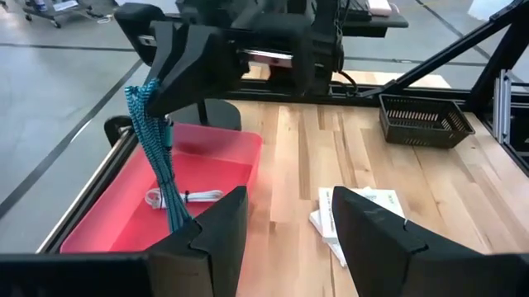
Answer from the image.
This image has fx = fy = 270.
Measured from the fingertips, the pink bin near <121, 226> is 0.369 metres away.
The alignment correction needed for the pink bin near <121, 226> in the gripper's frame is 0.224 metres left and 0.182 metres down.
